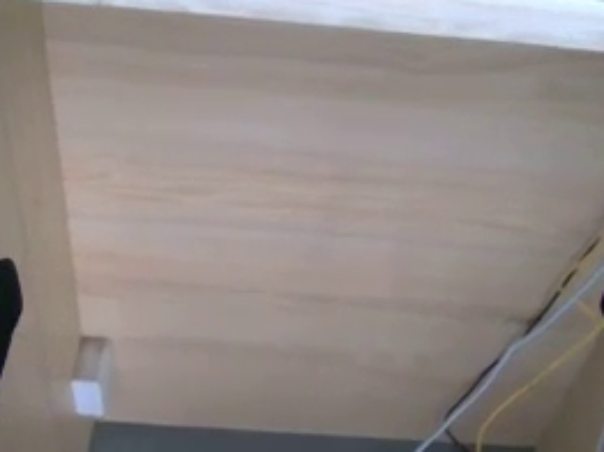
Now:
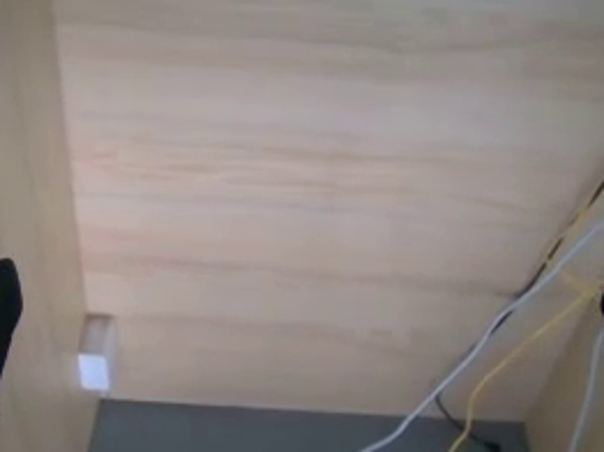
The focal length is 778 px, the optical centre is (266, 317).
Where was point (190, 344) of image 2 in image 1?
[189, 368]
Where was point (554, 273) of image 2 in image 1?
[571, 302]
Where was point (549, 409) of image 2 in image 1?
[563, 438]
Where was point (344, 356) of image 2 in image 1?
[349, 380]
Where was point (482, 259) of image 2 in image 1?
[495, 284]
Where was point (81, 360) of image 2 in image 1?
[75, 385]
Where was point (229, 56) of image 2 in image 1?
[231, 75]
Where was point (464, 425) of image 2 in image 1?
out of view
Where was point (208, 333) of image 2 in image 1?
[208, 357]
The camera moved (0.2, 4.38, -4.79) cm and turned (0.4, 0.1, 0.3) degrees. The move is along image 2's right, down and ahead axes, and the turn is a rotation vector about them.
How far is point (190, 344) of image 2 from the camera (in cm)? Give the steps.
Same point in image 1: (189, 368)
Lens distortion: small
Without the rotation = (189, 368) rotated by (-0.4, -0.1, -0.3) degrees = (188, 374)
Shift in y = 374 - 344 = 30 px
Pixels from centre = 374 - 317 = 57 px
Depth = (focal length * move down - pixels from centre * move ahead) / shift = (778 * 4.38 - 57 * (-4.79)) / 30 = (3407.64 - (-273.03)) / 30 = 3680.67 / 30 = 122.7 cm
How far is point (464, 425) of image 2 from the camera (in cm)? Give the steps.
Same point in image 1: out of view, so can't triangulate
Depth by eye: about 132.6 cm
